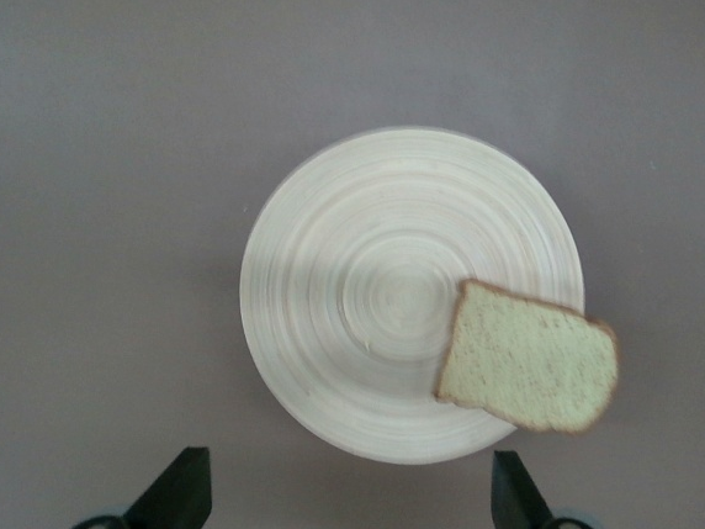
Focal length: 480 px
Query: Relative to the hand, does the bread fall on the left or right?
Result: Right.
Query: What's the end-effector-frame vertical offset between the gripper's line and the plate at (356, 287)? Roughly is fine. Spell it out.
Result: Up one inch.
